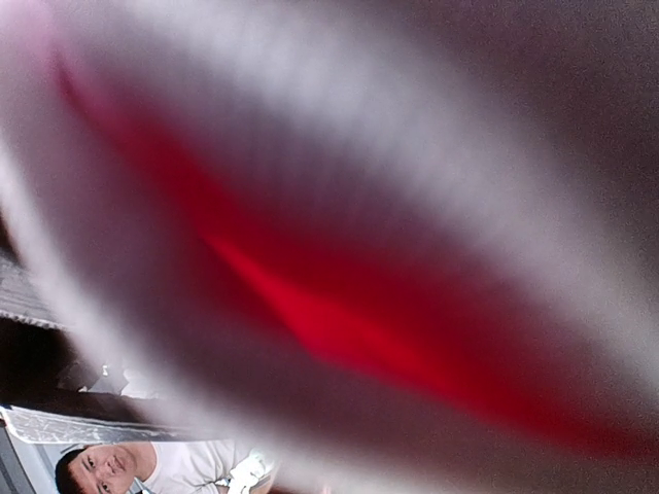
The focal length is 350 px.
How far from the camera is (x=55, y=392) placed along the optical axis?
71mm

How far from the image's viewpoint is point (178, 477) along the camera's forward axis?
75.2 centimetres

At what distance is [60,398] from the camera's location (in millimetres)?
70
